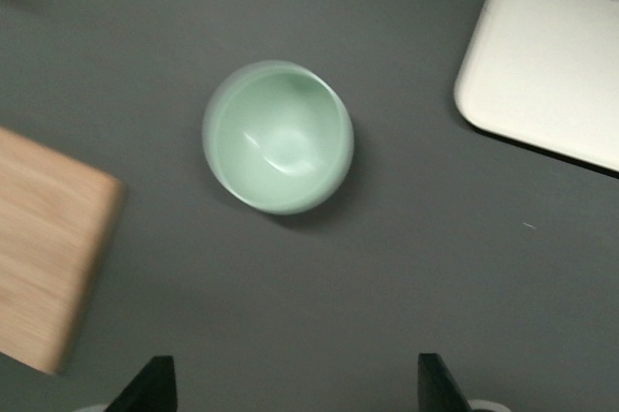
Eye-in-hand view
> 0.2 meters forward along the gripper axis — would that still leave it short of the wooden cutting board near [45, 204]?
Yes.
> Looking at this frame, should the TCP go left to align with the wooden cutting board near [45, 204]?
Yes.
